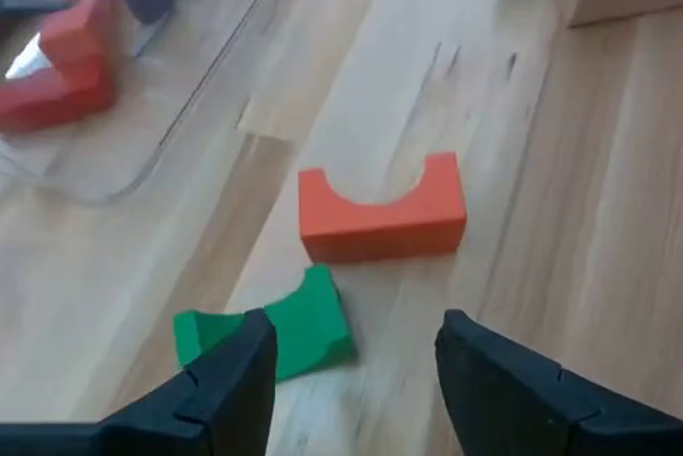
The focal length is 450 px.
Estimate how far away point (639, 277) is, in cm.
16.9
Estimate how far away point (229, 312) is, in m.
0.193
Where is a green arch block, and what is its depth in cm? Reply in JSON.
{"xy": [316, 344], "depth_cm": 16.7}
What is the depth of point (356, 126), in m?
0.218
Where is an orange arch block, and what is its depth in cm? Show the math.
Position in the image: (409, 228)
Opposite edges: (299, 221), (462, 201)
Span in the image = √((462 - 299)² + (221 - 201)²) = 164 px
Physical span ≈ 5.9 cm
Depth = focal length · physical span / span in the image = 450 · 5.9 / 164 = 16.2 cm
